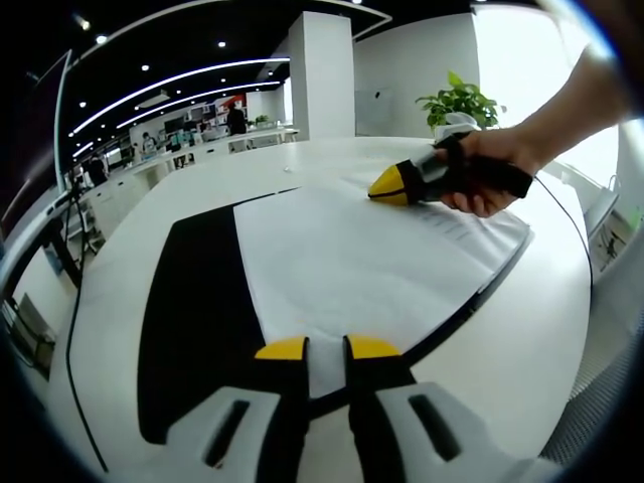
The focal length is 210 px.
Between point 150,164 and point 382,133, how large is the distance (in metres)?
3.282

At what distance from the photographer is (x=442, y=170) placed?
8.03 inches

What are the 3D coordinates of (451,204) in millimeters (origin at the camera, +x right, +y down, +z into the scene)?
(155, -45, 224)

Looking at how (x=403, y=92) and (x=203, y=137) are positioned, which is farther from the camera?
(x=203, y=137)

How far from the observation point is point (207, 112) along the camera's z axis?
3611mm

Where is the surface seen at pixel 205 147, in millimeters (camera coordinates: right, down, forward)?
(-1246, -988, 1815)

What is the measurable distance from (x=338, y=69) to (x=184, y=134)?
13.595 feet

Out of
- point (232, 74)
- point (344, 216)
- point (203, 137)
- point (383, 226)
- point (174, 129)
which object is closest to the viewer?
point (383, 226)

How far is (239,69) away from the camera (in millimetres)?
4116

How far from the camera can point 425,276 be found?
0.156 m

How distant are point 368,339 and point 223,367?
90 millimetres

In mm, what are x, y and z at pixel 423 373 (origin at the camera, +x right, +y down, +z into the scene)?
(58, 78, 98)

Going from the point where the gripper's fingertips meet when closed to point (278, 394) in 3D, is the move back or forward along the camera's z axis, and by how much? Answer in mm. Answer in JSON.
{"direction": "back", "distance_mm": 55}

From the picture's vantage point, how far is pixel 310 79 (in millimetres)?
2153

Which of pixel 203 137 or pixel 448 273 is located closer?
pixel 448 273

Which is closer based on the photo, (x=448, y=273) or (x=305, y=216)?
(x=448, y=273)

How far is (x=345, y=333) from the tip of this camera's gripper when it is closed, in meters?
0.013

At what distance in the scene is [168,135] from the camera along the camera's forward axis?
379.1 centimetres

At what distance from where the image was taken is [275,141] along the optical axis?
11.711ft

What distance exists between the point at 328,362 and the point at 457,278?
0.121 m

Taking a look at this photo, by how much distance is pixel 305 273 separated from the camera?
0.571 feet

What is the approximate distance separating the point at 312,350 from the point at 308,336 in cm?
1.1

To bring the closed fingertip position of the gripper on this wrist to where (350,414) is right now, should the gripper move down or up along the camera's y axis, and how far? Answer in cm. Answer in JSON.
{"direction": "down", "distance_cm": 2.9}

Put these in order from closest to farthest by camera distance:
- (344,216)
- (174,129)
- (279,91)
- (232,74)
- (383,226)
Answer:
(383,226), (344,216), (174,129), (232,74), (279,91)

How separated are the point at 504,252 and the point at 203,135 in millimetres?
3750

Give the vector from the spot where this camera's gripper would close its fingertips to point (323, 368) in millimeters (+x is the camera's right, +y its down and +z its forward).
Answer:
(-4, 13, -11)

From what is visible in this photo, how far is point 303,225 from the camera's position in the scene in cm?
24.0
